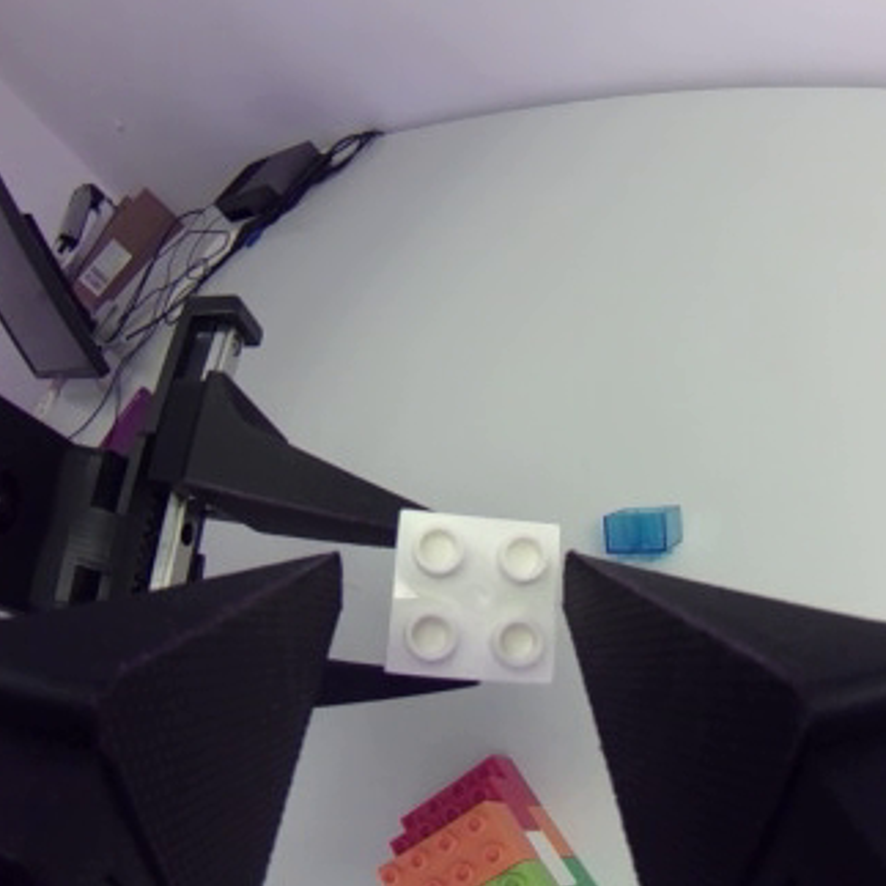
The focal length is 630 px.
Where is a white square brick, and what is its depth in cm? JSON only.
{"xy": [475, 563], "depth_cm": 11.5}
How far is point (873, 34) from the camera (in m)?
0.374
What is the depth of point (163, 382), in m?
0.165
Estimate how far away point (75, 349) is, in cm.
81.9
